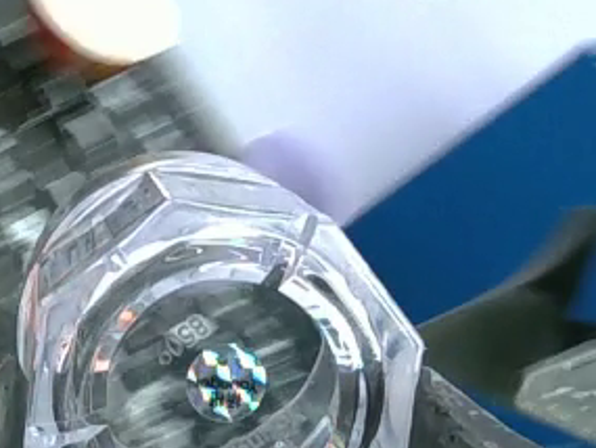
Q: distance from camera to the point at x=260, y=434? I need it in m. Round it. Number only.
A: 0.13
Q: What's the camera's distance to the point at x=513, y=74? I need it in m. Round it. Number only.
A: 0.73
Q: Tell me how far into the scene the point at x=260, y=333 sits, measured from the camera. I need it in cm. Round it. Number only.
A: 13
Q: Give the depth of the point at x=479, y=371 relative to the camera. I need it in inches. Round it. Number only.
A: 14
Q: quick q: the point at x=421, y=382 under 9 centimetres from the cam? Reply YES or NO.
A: NO.
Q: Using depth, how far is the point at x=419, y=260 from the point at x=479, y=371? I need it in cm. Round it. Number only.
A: 36
